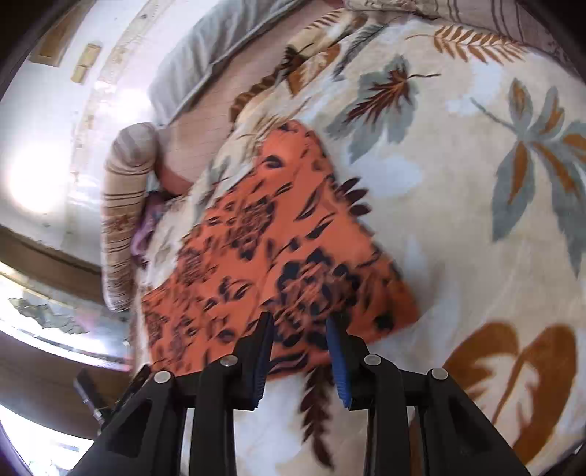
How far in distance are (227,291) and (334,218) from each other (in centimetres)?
14.2

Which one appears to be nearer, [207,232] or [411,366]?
[411,366]

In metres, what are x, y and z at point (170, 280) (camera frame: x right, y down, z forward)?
(-0.256, 0.045, 0.403)

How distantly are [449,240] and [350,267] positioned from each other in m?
0.065

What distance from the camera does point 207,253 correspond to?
30.8cm

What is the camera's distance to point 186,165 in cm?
54.0

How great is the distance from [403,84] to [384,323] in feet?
0.789

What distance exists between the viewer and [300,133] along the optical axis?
22.3cm

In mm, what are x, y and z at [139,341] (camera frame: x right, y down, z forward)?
(-547, 287, 600)

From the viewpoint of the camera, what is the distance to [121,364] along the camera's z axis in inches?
32.03

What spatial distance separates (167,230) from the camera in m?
0.596

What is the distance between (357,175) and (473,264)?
125 mm

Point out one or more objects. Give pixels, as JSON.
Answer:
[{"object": "white wall", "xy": [48, 139]}]

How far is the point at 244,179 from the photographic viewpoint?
0.288 metres

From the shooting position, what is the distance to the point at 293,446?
0.132m

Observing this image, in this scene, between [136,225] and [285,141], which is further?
[136,225]

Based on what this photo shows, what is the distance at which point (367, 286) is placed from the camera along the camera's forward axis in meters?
0.118
